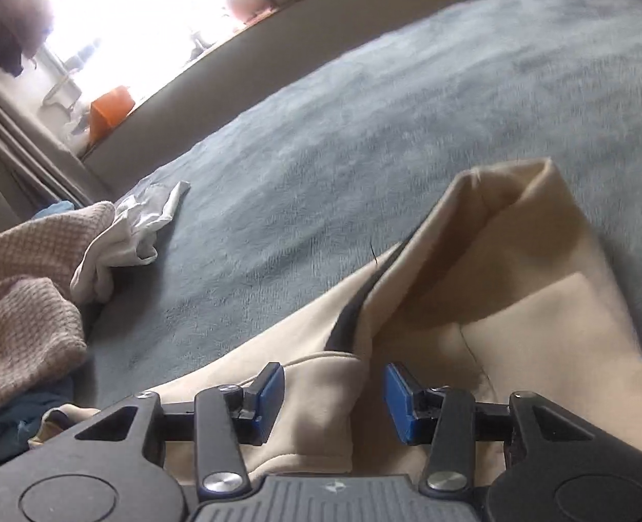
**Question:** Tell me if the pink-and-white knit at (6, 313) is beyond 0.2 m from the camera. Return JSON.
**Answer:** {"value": true}

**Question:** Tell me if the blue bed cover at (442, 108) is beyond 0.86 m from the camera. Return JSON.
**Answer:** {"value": false}

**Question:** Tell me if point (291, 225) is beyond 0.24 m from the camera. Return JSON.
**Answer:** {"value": true}

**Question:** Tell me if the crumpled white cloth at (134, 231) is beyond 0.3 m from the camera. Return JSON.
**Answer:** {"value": true}

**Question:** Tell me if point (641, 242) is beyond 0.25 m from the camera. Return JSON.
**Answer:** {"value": false}

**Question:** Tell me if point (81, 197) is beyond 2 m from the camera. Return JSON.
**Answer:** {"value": false}

